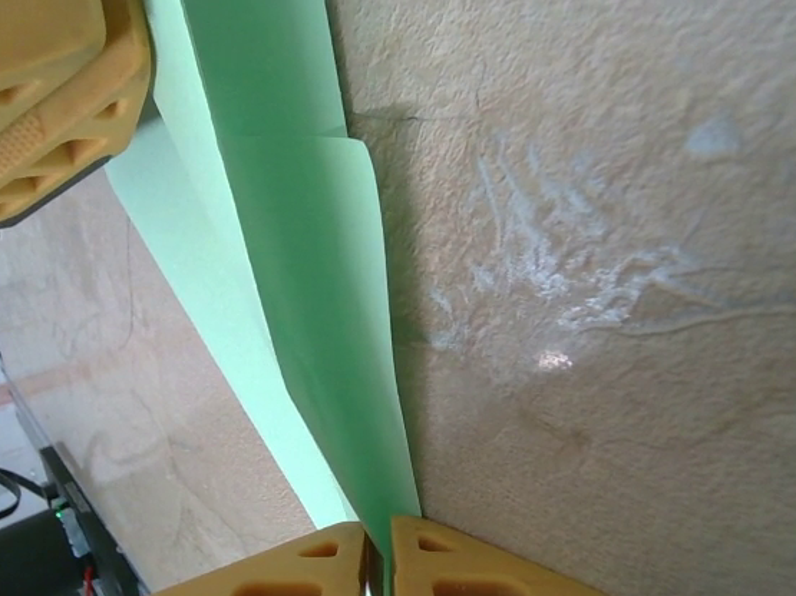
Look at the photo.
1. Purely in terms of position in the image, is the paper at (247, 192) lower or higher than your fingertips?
The paper at (247, 192) is higher in the image.
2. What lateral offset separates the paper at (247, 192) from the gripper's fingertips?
Estimate: 1.7 cm to the left.
